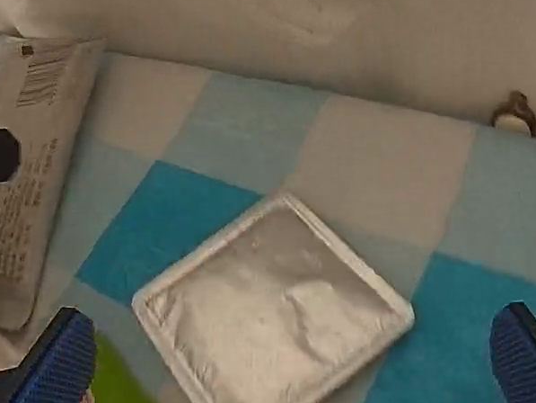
How broad is the foil tray, in inches? Digits only.
=> 3
What distance separates the foil tray from the camera, in inches? Digits only.
=> 6
